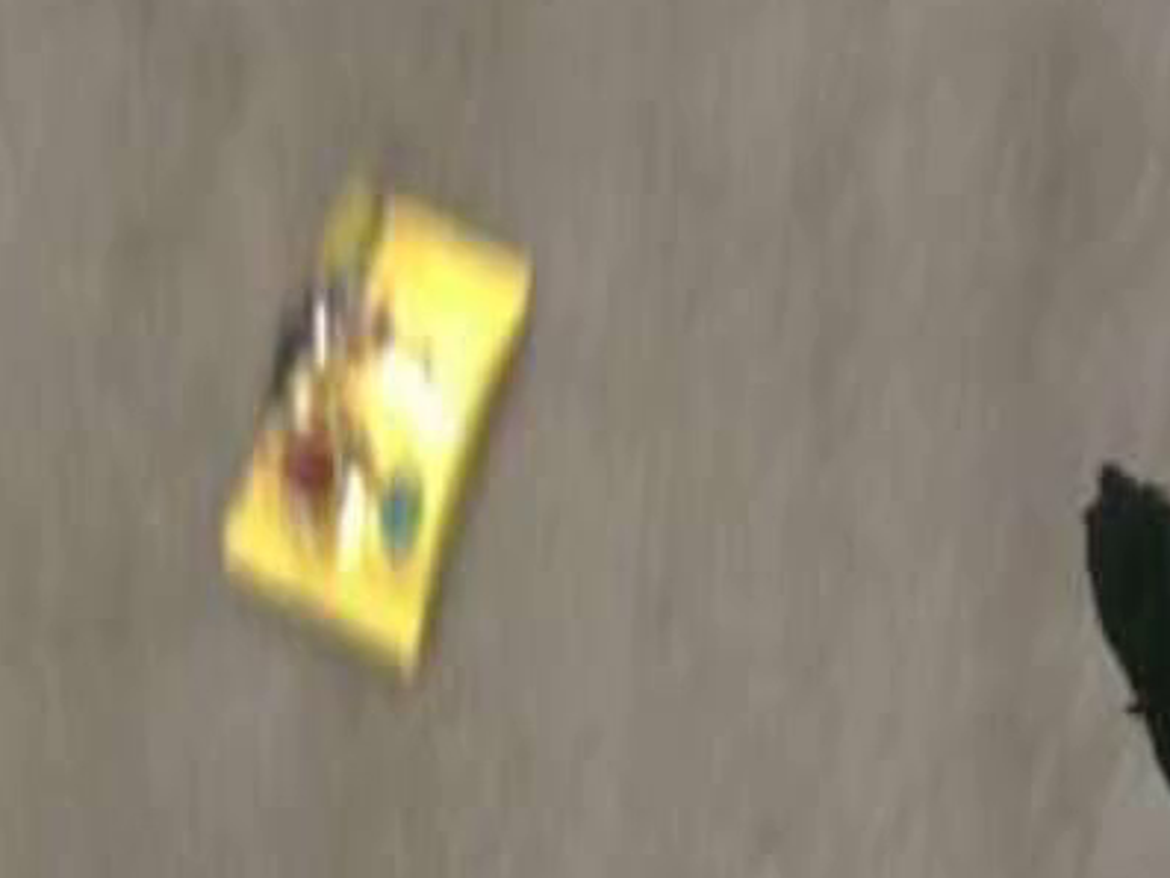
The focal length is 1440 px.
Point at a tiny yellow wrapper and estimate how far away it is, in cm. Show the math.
Location: (378, 425)
Endpoints: (269, 392), (478, 457)
Span in the image = sqrt((478 - 269)^2 + (457 - 392)^2) = 219 px
Real span ≈ 5.7 cm
Distance from the camera = focal length * real span / span in the image = 1440 * 5.7 / 219 = 37.5 cm
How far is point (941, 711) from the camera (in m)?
0.345
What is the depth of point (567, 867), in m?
0.360
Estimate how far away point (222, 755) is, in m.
0.381
